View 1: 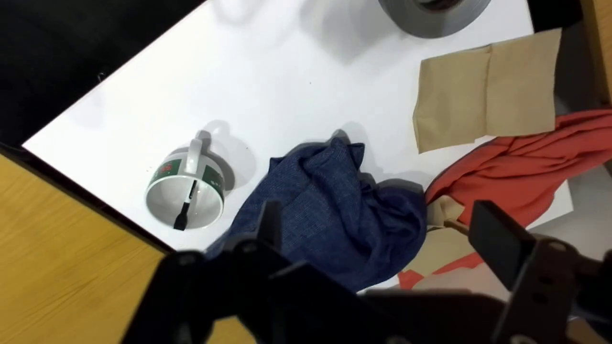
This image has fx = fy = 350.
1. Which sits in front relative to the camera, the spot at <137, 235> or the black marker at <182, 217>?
black marker at <182, 217>
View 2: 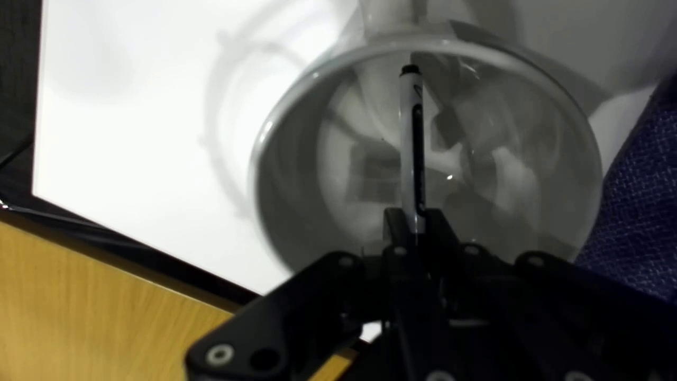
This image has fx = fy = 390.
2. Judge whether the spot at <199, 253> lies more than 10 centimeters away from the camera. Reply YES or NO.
YES
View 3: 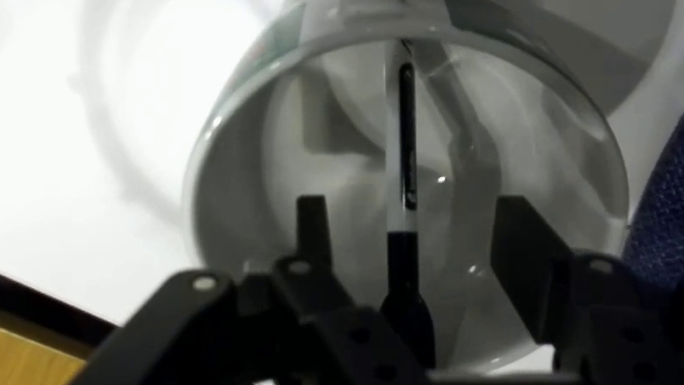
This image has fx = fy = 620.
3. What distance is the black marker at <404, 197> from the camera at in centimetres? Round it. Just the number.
18
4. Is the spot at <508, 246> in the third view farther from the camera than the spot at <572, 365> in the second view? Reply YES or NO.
YES
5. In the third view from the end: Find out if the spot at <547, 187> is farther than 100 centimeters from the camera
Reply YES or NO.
NO
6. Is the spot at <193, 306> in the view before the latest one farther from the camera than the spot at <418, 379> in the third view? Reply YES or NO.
YES
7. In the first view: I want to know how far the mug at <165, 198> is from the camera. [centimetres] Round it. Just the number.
60
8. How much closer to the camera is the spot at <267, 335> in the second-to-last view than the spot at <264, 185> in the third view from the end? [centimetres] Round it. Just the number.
55
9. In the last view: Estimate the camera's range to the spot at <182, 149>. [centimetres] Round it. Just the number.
26
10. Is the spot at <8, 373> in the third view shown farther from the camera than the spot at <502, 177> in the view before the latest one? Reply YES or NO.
YES
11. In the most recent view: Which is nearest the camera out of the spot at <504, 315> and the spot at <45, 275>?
spot at <504, 315>
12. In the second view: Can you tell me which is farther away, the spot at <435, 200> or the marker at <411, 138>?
spot at <435, 200>
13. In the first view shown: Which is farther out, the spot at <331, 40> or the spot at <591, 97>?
spot at <591, 97>
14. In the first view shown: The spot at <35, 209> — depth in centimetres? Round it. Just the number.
62
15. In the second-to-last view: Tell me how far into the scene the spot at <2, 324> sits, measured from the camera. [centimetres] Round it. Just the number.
34
